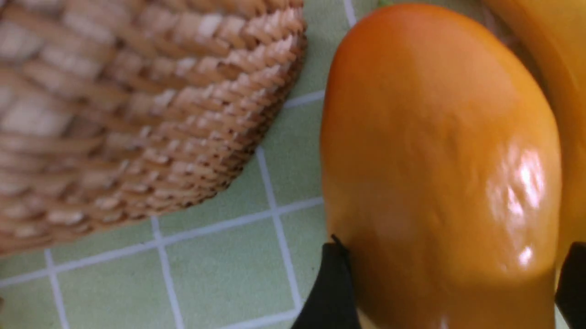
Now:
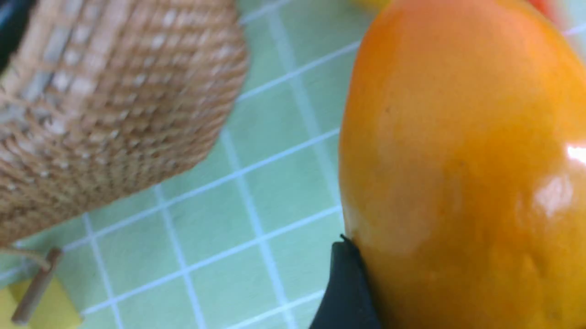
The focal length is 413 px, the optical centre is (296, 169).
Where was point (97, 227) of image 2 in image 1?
[61, 260]
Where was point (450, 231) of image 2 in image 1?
moved
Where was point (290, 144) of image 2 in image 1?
hidden
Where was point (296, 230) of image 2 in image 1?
hidden
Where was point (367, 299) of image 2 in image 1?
on the gripper
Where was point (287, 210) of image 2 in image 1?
hidden
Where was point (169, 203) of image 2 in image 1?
[169, 238]
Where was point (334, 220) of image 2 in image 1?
hidden
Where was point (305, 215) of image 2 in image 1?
hidden
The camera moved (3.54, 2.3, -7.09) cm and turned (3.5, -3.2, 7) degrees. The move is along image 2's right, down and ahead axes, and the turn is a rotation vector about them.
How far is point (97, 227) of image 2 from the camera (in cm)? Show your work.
Match in image 1: (61, 260)
Lens distortion: small
Without the rotation = (61, 260) rotated by (-3.5, 3.2, -7) degrees = (101, 310)
Disparity in y = 310 − 227 = 83 px
Pixels from centre = 310 − 169 = 141 px
Depth = (focal length × move down − pixels from centre × move ahead) ÷ disparity = (413 × 2.3 − 141 × (-7.09)) ÷ 83 = (949.9 − (-999.69)) ÷ 83 = 1949.59 ÷ 83 = 23.5 cm
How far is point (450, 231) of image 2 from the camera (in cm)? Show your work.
Match in image 1: it moved, so can't triangulate
Estimated depth ≈ 6.9 cm
